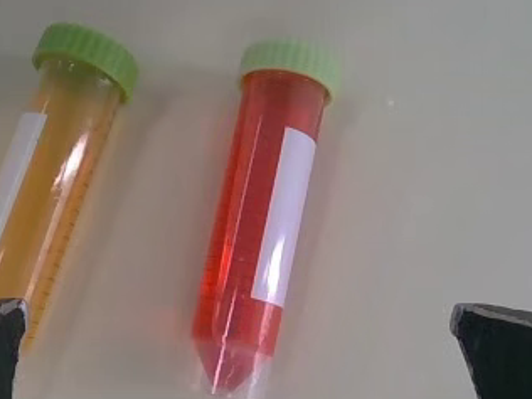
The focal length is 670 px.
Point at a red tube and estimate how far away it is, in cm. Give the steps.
Pixel: (265, 182)
Edges: (223, 393), (289, 71)
Span in the image = √((289 − 223)² + (393 − 71)²) = 329 px
True span ≈ 10.7 cm
Depth = focal length × true span / span in the image = 670 × 10.7 / 329 = 21.8 cm
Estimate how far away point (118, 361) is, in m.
0.217
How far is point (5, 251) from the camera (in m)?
0.200
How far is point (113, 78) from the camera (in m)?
0.215
